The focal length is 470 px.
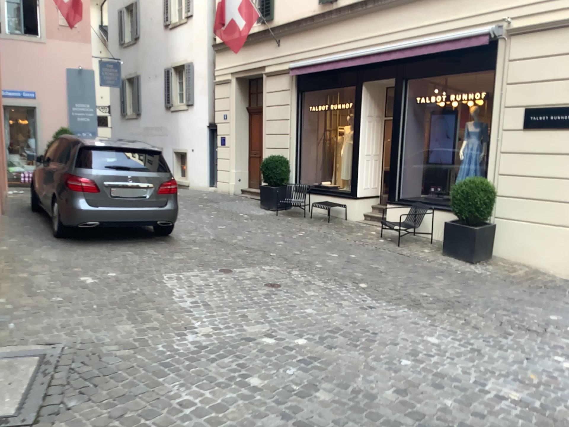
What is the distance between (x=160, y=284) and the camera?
191 inches

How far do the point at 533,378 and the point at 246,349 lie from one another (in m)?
2.04

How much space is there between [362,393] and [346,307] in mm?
1828

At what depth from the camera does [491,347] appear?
3.89m

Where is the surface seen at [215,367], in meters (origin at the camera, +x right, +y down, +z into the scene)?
(-0.41, 0.98, 3.02)

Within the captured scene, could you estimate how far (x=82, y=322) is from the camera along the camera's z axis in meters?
3.63

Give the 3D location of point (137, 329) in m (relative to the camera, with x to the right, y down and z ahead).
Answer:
(-1.08, 0.88, 3.58)

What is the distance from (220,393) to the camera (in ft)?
8.77

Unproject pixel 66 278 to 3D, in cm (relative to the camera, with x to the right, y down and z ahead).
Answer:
(-218, 66, 480)

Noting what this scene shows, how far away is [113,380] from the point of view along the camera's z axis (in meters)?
2.74

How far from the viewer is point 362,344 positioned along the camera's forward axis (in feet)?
12.0

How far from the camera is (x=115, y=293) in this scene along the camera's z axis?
4438 millimetres

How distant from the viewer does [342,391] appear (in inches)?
112

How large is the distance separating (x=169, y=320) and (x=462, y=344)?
2.42 meters

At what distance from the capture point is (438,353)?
3.61m
